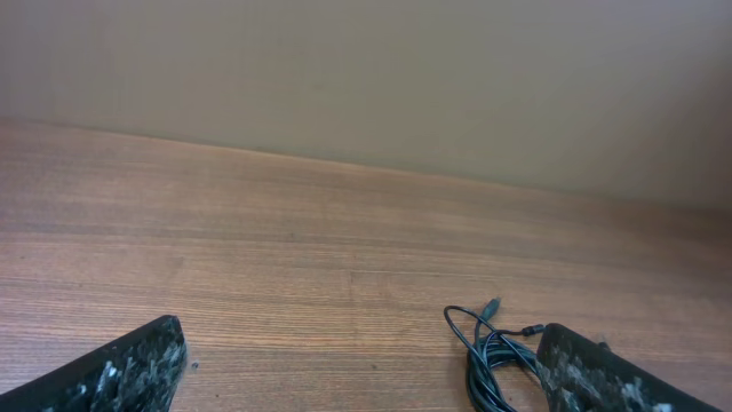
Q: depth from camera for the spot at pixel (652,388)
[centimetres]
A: The spot at pixel (652,388) sits about 6.2 centimetres away.
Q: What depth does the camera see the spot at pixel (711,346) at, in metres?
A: It's about 0.402 metres away.
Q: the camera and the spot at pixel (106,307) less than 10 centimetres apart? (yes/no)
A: No
